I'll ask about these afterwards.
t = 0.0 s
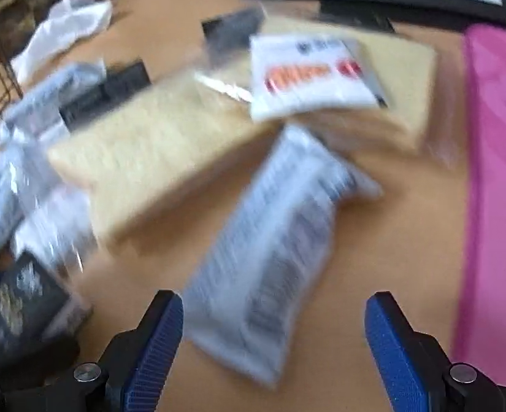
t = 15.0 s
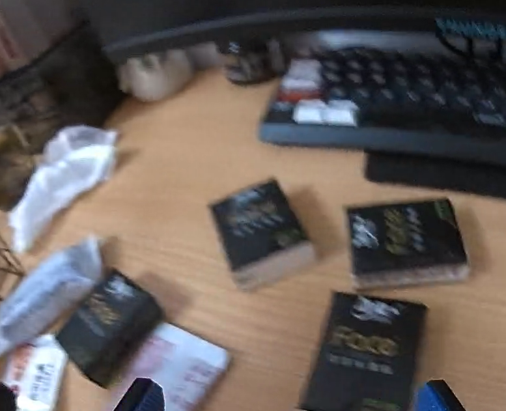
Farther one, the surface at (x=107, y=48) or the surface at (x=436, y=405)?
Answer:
The surface at (x=107, y=48).
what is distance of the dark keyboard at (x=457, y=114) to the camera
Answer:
Approximately 9.9 in.
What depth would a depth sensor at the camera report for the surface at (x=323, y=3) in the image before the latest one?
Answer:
Approximately 11.9 in.
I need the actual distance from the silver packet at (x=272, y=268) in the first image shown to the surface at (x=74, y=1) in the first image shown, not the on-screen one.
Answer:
Approximately 16.6 in.
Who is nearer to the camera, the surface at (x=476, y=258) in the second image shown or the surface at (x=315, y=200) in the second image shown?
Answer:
The surface at (x=476, y=258) in the second image shown.
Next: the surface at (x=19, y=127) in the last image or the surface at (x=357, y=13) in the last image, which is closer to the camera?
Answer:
The surface at (x=357, y=13) in the last image.
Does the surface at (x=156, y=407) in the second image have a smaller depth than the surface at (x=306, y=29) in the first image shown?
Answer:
Yes.
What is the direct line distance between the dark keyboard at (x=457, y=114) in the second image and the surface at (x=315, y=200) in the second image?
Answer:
Approximately 4.7 in.
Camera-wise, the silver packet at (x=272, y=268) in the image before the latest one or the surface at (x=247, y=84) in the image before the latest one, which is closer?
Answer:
The silver packet at (x=272, y=268) in the image before the latest one.
